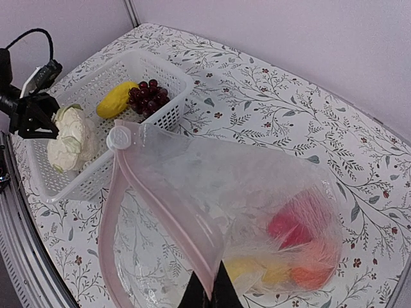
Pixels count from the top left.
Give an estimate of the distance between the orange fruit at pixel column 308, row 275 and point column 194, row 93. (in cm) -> 45.0
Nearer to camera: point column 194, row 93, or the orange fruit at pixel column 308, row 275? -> orange fruit at pixel column 308, row 275
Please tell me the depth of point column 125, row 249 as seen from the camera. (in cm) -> 33.9
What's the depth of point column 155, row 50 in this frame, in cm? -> 64.8
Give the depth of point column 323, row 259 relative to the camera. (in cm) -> 28.4
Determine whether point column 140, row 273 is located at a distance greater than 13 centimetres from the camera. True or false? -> True.
